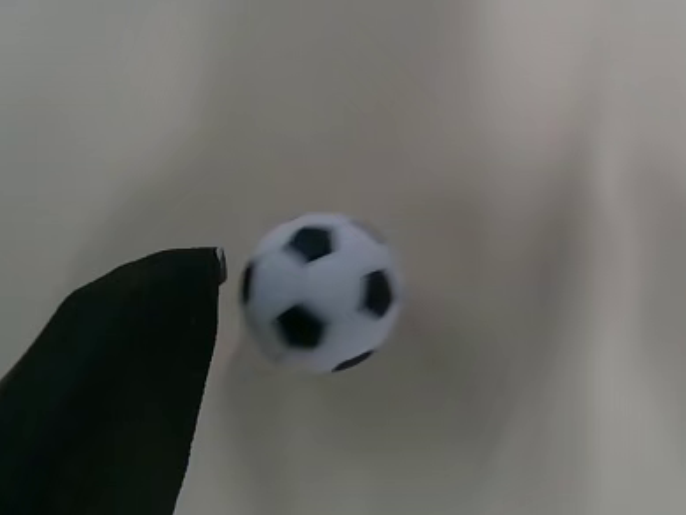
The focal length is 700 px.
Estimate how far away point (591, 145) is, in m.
0.131
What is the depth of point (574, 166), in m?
0.130
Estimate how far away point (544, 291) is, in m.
0.121
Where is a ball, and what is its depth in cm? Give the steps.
Position in the image: (320, 291)
Edge pixels: (240, 293), (401, 293)
Span in the image = 401 - 240 = 161 px
Real span ≈ 2.2 cm
Distance = focal length · real span / span in the image = 700 · 2.2 / 161 = 9.6 cm
